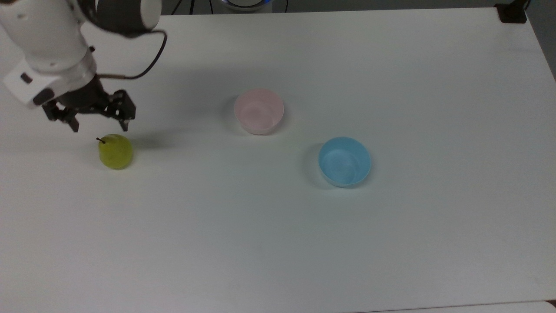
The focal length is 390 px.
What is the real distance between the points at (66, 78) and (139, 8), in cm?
15.6
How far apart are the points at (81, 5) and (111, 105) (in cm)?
21.7
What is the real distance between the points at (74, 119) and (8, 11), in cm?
31.1
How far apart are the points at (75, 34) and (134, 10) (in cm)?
9.5
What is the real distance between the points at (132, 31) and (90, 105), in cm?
17.2
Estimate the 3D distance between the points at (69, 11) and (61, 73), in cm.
9.0
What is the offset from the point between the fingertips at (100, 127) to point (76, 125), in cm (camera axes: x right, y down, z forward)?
-4.1, -0.2, -1.4
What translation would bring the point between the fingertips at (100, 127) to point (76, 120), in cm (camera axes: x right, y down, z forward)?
-4.2, -1.2, -1.4
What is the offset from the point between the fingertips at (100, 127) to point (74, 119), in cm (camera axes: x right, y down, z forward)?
-4.2, -1.3, -2.0
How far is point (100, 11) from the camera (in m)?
0.53
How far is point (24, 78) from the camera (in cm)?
55.9
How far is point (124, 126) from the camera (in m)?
0.75
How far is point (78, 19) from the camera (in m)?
0.57
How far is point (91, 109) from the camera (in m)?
0.67
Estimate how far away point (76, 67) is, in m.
0.56
